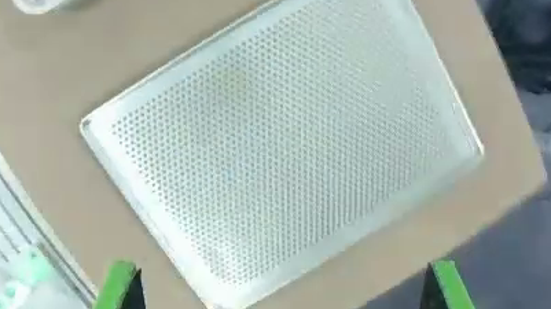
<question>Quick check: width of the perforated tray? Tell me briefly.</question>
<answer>The span of the perforated tray from edge to edge is 41.1 centimetres.</answer>
